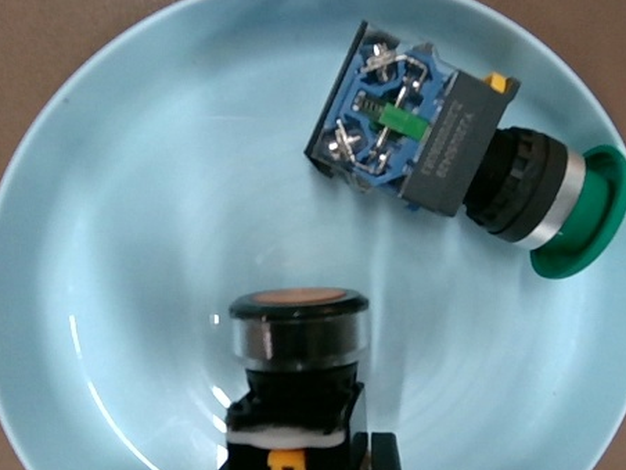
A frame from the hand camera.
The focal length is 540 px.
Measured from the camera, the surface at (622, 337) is 157 mm away.
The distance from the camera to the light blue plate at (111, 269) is 158 mm.
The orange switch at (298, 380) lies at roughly 118 mm from the camera.
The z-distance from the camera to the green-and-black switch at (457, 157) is 128 mm.
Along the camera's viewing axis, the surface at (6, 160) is 154 mm out.
